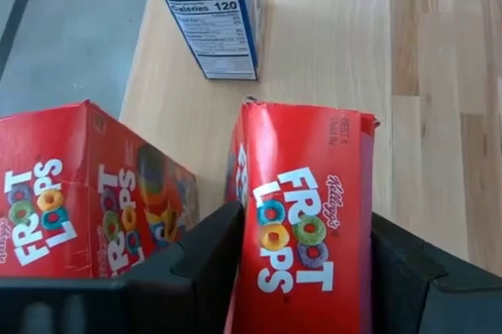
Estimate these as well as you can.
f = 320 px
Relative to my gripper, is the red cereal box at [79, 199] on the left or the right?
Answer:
left
